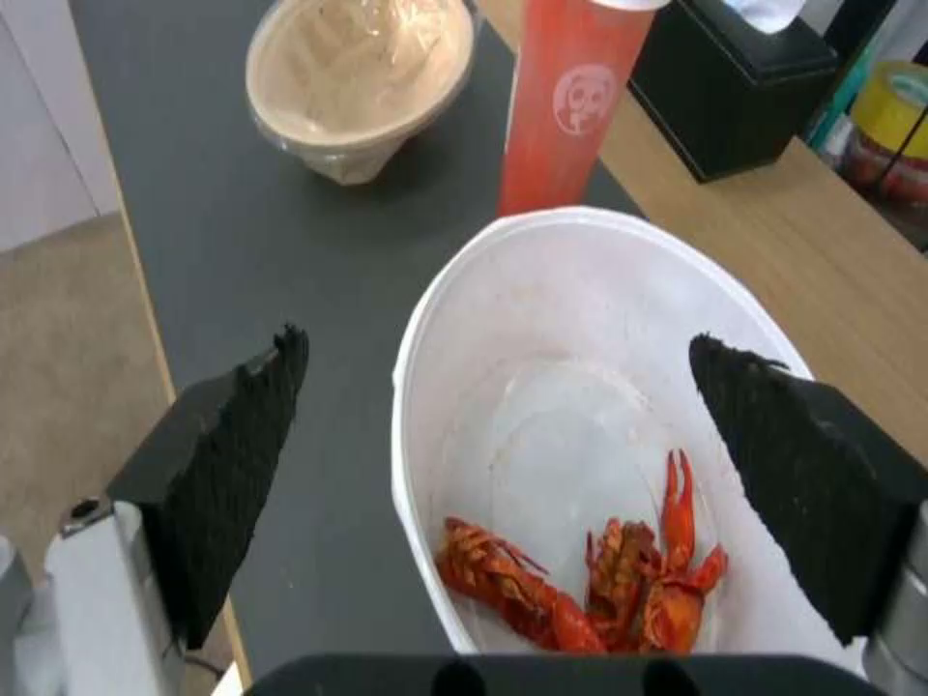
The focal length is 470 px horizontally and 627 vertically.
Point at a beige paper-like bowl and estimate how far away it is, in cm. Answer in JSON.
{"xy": [346, 75], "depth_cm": 41.9}
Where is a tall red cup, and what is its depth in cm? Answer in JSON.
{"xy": [581, 44], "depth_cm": 25.5}
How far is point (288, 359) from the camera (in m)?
0.112
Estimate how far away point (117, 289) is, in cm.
117.5
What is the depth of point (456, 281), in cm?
25.4
